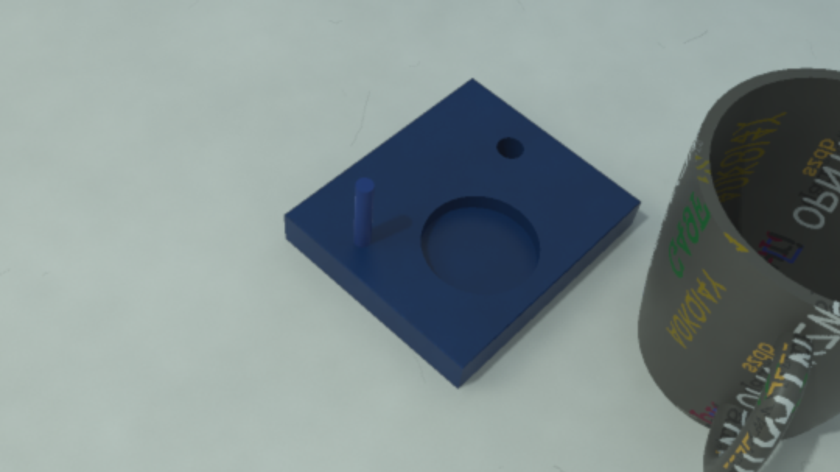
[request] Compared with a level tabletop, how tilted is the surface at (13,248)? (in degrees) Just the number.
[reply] 0
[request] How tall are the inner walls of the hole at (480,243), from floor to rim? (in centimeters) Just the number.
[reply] 0.7
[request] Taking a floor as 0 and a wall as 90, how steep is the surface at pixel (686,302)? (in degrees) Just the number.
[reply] 86
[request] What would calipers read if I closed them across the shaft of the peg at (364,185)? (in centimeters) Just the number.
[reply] 0.6
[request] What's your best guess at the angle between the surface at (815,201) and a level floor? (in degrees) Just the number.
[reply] 84
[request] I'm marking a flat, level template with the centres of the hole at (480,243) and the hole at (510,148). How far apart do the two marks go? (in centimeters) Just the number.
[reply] 4.8
